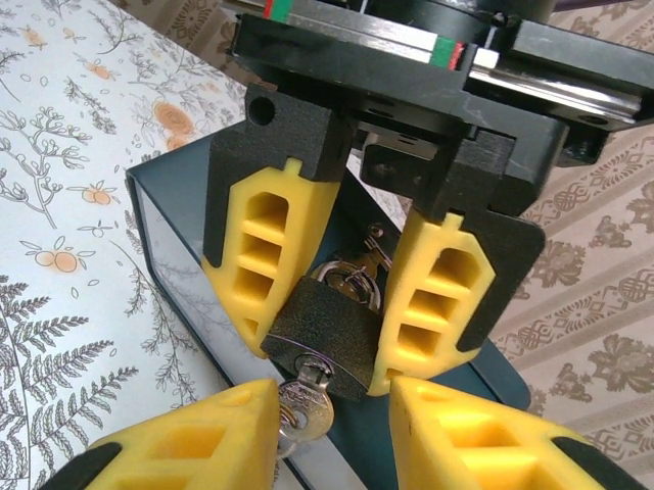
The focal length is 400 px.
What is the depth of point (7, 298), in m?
0.191
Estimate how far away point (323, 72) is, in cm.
8.1
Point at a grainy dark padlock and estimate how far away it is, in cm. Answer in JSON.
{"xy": [325, 329], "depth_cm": 11.2}
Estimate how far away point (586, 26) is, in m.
0.576
